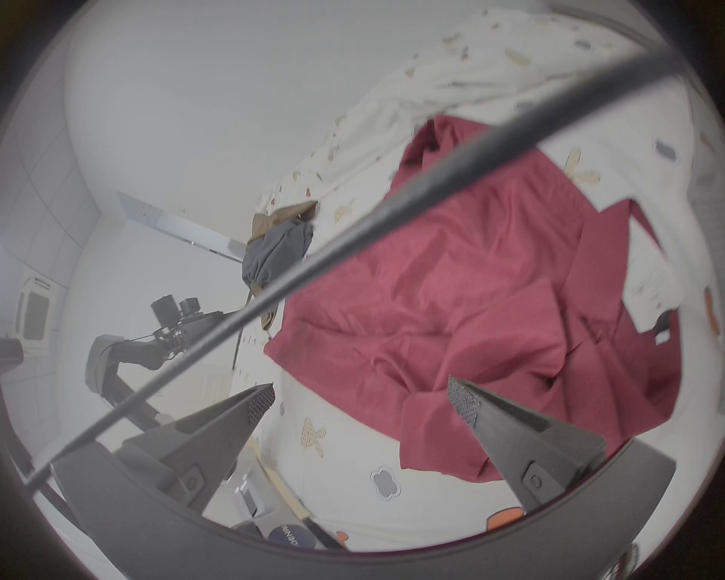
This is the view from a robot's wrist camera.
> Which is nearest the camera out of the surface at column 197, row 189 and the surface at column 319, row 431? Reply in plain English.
Measured from the camera, the closer of the surface at column 197, row 189 and the surface at column 319, row 431 is the surface at column 319, row 431.
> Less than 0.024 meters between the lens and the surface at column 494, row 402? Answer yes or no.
No.
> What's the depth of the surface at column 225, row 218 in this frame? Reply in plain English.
The surface at column 225, row 218 is at a depth of 1.543 meters.
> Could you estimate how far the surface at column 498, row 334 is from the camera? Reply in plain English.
Judging by eye, the surface at column 498, row 334 is 0.120 meters from the camera.
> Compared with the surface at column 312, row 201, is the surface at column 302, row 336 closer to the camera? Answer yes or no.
Yes.
